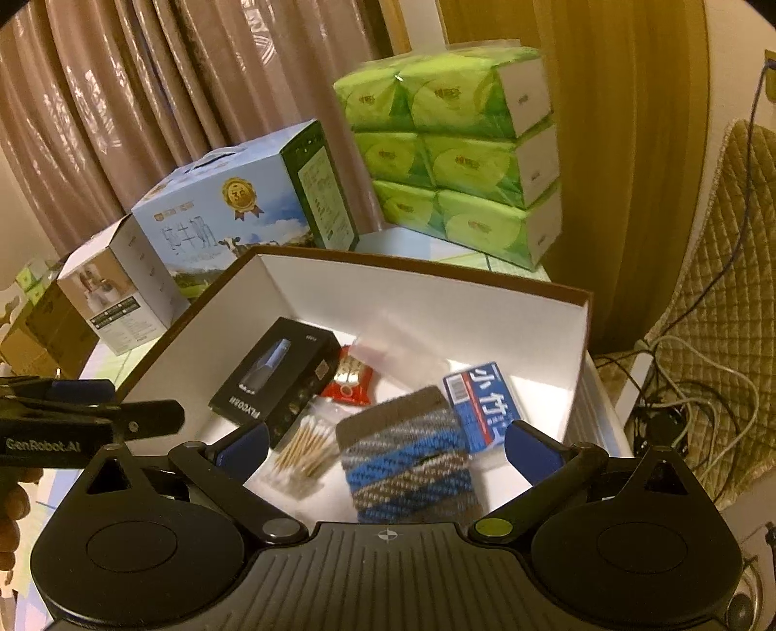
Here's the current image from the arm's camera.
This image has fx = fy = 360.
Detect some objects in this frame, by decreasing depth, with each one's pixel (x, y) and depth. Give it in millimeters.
- green tissue pack: [415, 208], 482 mm
- white brown product box: [116, 280], 428 mm
- green tissue pack: [401, 157], 427 mm
- green tissue pack: [521, 237], 376 mm
- blue milk carton box: [282, 187], 361 mm
- black shaver box: [294, 361], 340 mm
- red snack packet: [351, 382], 333 mm
- green tissue pack: [517, 173], 319 mm
- clear plastic bag: [295, 468], 284 mm
- blue small box: [484, 406], 273 mm
- white open box: [536, 332], 261 mm
- striped knitted cloth: [404, 459], 244 mm

